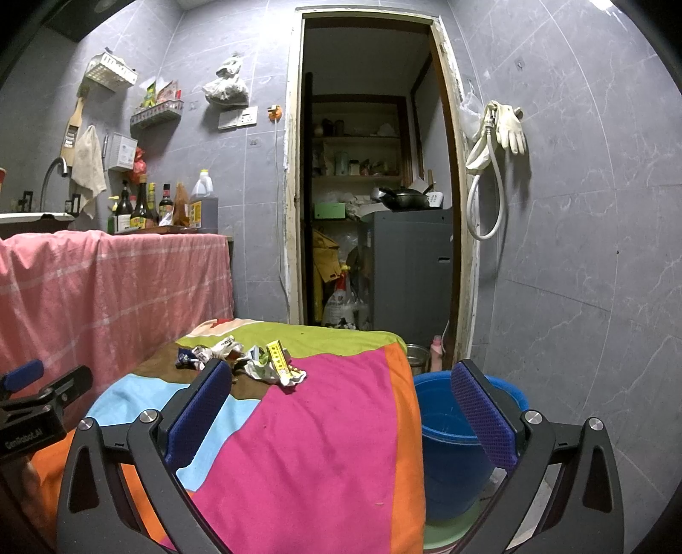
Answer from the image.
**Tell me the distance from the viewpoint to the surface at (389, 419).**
Around 271 mm

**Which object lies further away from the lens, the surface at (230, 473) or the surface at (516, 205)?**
The surface at (516, 205)

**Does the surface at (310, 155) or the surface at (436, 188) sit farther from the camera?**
The surface at (310, 155)

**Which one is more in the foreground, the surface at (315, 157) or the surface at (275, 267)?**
The surface at (275, 267)

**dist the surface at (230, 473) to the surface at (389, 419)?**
Around 184 mm

